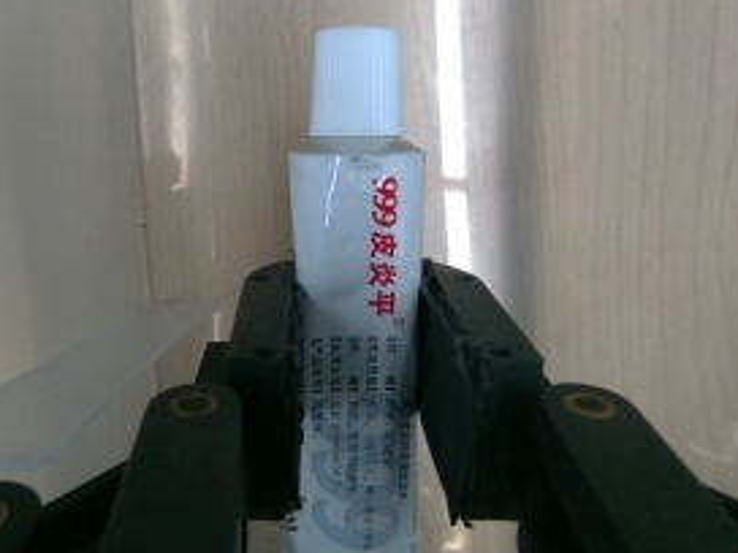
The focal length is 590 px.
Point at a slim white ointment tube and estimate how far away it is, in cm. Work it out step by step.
Pixel: (354, 169)
Edges: (304, 312), (415, 313)
Apparent size = √((415 − 304)² + (313 − 312)²) = 111 px
Physical size ≈ 1.7 cm
Distance from the camera = focal length × physical size ÷ apparent size = 590 × 1.7 ÷ 111 = 9.0 cm
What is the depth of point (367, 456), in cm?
9.3
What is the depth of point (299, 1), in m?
0.140
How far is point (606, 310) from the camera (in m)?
0.148
